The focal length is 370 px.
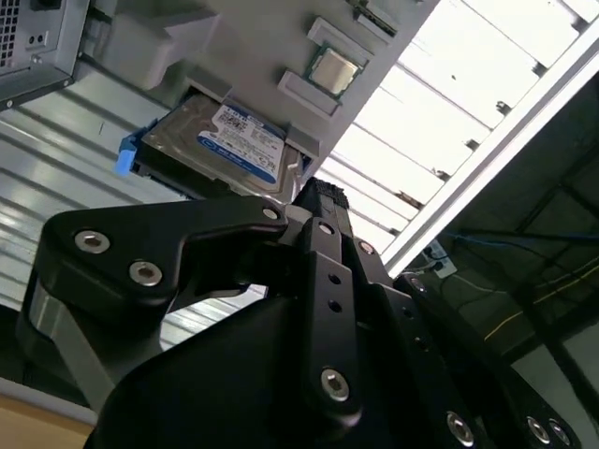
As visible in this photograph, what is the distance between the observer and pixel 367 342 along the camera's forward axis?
0.09m

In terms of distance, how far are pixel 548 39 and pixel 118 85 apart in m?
0.38

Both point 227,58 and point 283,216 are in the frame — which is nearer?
point 283,216

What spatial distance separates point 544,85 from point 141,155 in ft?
1.11

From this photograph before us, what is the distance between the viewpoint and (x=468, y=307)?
1.55 metres

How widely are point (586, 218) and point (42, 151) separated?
5.113ft

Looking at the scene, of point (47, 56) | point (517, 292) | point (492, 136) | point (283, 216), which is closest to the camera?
point (283, 216)

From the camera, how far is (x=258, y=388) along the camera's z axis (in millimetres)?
65

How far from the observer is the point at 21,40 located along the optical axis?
26.9 centimetres

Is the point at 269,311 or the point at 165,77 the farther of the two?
the point at 165,77

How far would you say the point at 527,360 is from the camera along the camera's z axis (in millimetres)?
1620

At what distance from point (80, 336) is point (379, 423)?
57 mm

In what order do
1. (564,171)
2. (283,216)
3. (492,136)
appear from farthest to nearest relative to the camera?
1. (564,171)
2. (492,136)
3. (283,216)

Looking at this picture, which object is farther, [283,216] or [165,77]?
[165,77]

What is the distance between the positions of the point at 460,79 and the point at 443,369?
1.034 feet

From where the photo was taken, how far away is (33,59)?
0.952 ft

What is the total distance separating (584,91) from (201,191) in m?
1.30

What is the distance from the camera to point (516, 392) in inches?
3.39

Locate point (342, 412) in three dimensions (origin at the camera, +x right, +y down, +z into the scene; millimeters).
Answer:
(7, 30, 59)

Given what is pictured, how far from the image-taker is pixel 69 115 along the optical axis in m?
0.36

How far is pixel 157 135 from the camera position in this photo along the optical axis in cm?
21.4

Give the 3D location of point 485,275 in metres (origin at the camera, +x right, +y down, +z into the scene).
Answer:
(0.736, 0.207, 1.449)

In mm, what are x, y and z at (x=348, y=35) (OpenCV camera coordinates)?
(41, -153, 301)
